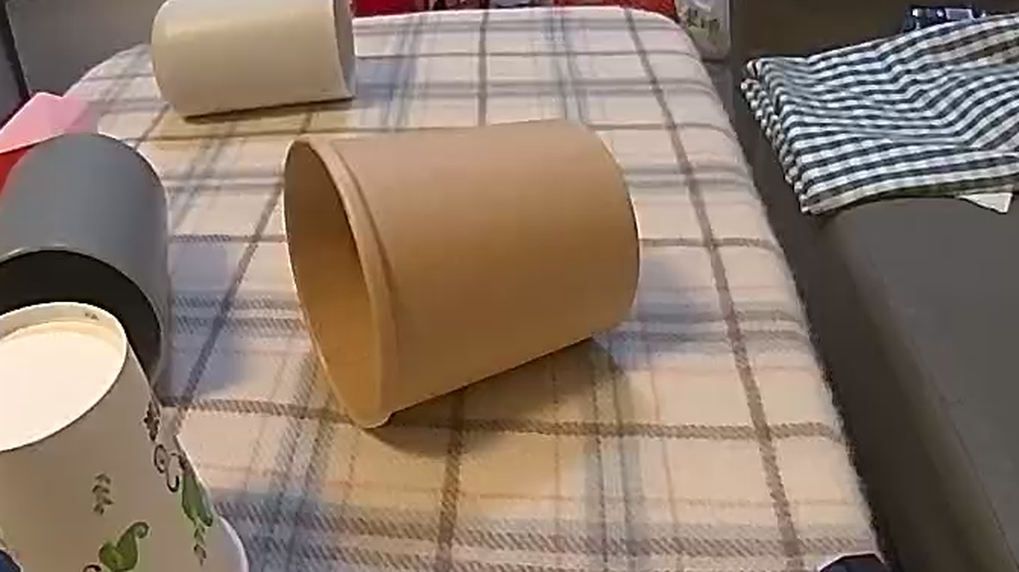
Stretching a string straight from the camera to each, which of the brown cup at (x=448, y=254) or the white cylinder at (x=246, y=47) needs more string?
The white cylinder
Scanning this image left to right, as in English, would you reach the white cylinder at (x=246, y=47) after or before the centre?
Before
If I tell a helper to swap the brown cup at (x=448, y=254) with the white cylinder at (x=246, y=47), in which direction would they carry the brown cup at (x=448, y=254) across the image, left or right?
Left
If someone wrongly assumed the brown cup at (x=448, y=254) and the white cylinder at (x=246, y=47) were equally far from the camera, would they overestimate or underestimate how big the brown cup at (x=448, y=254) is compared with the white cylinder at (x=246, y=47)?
Overestimate
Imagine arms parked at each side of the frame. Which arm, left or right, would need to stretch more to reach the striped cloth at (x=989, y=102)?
Left
